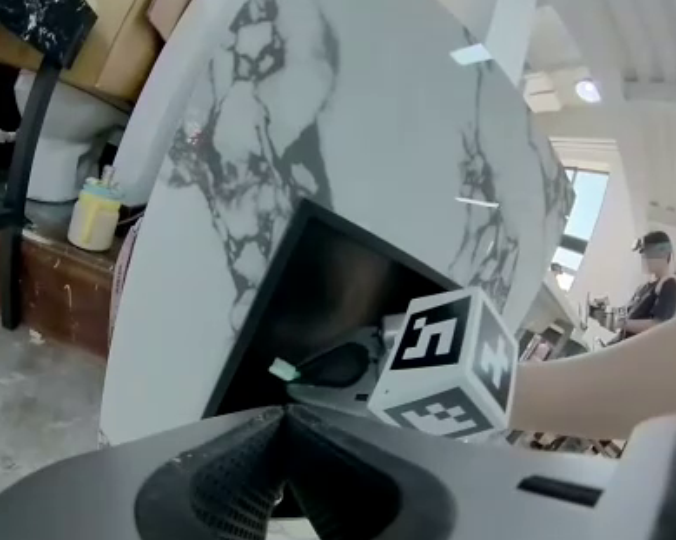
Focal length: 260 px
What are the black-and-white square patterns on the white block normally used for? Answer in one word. Tracking
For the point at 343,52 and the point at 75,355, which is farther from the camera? the point at 75,355
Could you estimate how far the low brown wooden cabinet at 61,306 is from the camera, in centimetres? 43.9 centimetres
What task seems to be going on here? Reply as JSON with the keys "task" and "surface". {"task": "handling items on a table with a gripper", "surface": "white marble-patterned tabletop"}
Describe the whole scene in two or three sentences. A gripper is held over a white tabletop with grey marble-like veins, where a dark, square-cornered object lies near a white block printed with black-and-white marker patterns. An arm reaches in from the right, and a person in a dark cap is in the background of a bright room with a window. On the left, beyond the table edge, there is a yellowish container and a brown wooden piece of furniture on a grey floor.
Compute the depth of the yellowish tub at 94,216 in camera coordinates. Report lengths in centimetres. 44.6 centimetres
